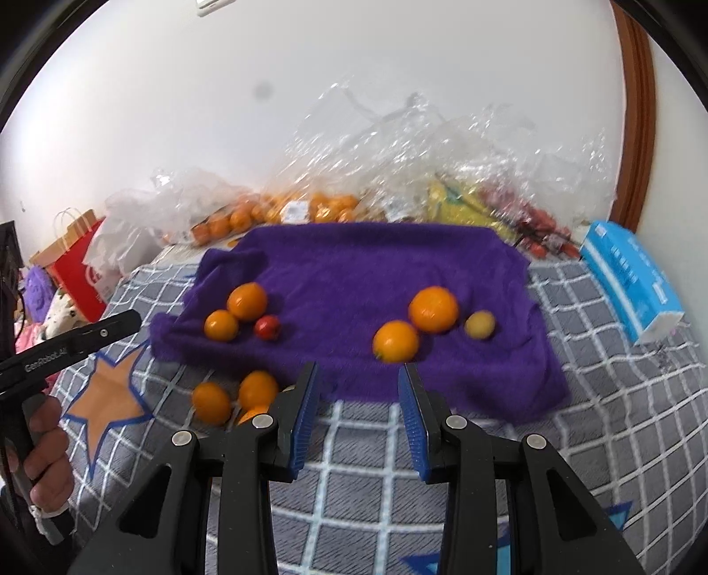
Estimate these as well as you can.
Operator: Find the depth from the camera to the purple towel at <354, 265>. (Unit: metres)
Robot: 0.32
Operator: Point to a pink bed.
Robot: not in view
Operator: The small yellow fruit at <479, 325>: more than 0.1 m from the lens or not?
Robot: yep
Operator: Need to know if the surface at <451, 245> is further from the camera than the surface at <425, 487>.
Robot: yep
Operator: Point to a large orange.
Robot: <247, 301>
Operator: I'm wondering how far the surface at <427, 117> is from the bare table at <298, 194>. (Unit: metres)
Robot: no bare table in view
